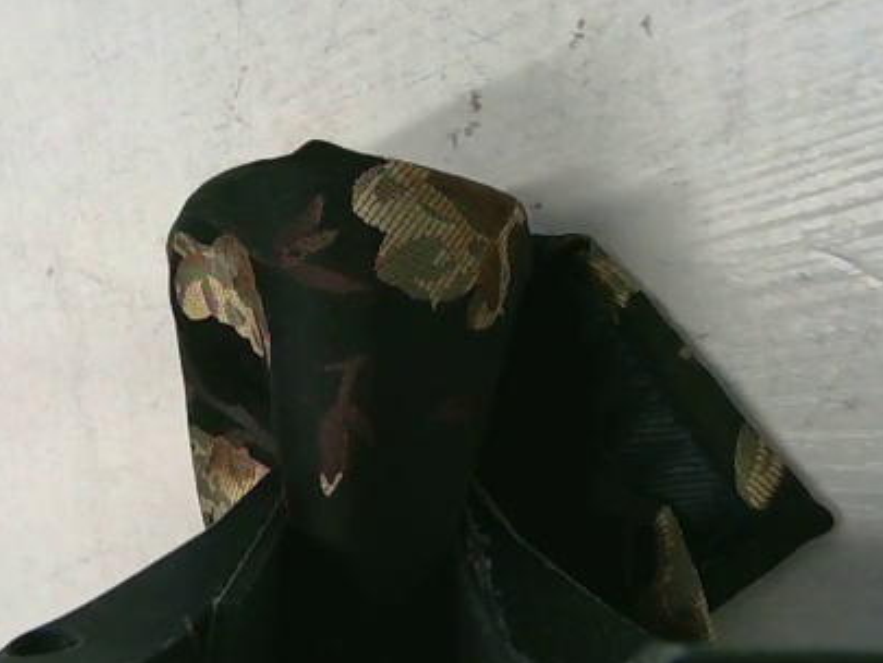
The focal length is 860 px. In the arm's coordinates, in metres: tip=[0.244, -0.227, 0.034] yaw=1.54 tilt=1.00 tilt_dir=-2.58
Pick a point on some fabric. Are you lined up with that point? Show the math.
Fabric: at (391, 345)
Where the gripper would land, going straight down: (465, 465)
Error right in the picture ~ 0.027 m, after correcting for the viewing angle (in raw pixels, the point is left of the landing spot)
Error up in the picture ~ 0.027 m
Picture right, in the arm's axes = (cos(yaw), sin(yaw)) = (cos(1.54), sin(1.54)) = (0.031, 1.000)
Picture up, in the arm's axes = (-sin(yaw), cos(yaw)) = (-1.000, 0.031)
Move = error right * picture right + error up * picture up = 0.027 * (0.031, 1.000) + 0.027 * (-1.000, 0.031) = (-0.026, 0.028) m
New position = tip + move = (0.244, -0.227) + (-0.026, 0.028) = (0.218, -0.199) m
Length of the move = sqrt((-0.026)**2 + 0.028**2) = 0.038 m
Lined up (within 0.02 m)? 0.038 >= 0.02, so no
